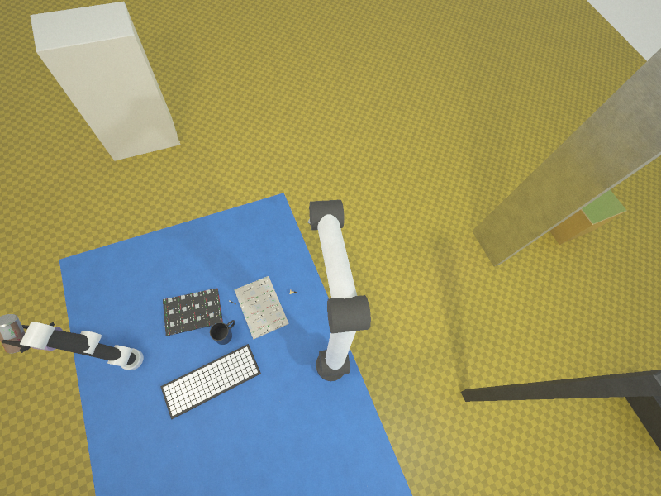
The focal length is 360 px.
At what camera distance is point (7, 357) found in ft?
6.652

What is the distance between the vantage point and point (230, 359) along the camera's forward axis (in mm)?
1448

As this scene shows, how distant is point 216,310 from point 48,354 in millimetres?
1292

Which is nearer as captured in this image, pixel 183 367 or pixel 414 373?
pixel 183 367

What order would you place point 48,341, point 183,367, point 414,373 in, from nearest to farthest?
1. point 48,341
2. point 183,367
3. point 414,373

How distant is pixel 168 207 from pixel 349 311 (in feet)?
6.517

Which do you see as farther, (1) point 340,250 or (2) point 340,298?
(1) point 340,250

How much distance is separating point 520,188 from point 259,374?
5.789 ft

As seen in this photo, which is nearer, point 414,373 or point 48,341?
point 48,341

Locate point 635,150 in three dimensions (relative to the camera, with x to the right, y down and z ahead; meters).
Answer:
(1.255, -0.399, 1.486)

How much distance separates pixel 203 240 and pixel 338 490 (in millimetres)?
1155

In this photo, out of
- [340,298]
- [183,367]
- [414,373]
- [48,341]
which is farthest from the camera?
[414,373]

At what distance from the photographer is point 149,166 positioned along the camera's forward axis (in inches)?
102.80

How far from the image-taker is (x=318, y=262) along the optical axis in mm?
2445

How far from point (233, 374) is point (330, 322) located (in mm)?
656

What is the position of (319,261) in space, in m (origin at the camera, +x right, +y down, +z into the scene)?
(-0.076, 0.092, 2.448)

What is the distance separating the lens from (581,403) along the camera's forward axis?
7.360 ft

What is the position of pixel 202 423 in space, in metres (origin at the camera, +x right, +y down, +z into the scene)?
(-0.481, 0.661, 1.360)

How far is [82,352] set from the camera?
1.166 m

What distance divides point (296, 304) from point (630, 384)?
117.9 centimetres

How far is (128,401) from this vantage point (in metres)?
1.365

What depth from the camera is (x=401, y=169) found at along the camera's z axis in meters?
2.830

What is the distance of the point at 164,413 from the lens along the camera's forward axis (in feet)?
4.464
